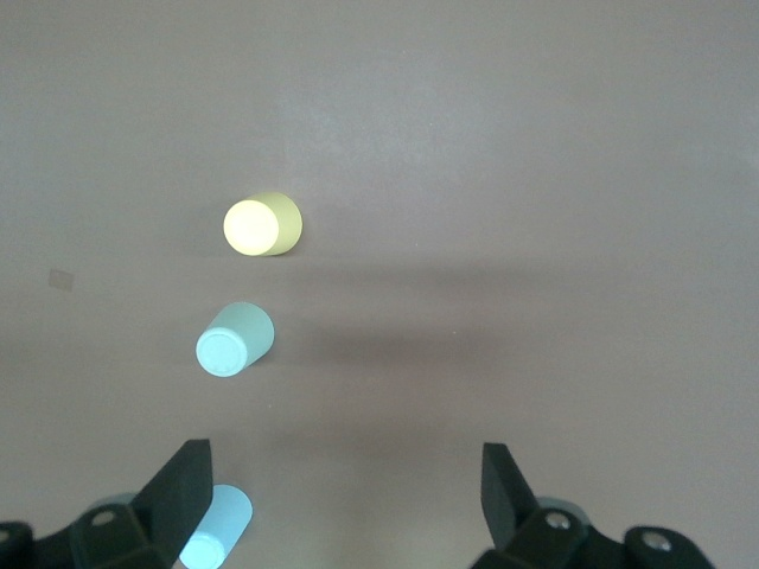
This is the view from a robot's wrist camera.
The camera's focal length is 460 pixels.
(1) Give me the side offset to the light blue cup seen at (238, 337), measured from the fingertips. Round it. Answer in a sentence.
Solution: Measured sideways from the fingers, the position of the light blue cup seen at (238, 337) is 14 cm left.
(2) What forward distance along the tool axis separates the fingertips from the light blue cup seen at (238, 337)? Round it. Answer in a sentence.
Solution: The forward distance from the fingertips along the tool axis to the light blue cup seen at (238, 337) is 33 cm.
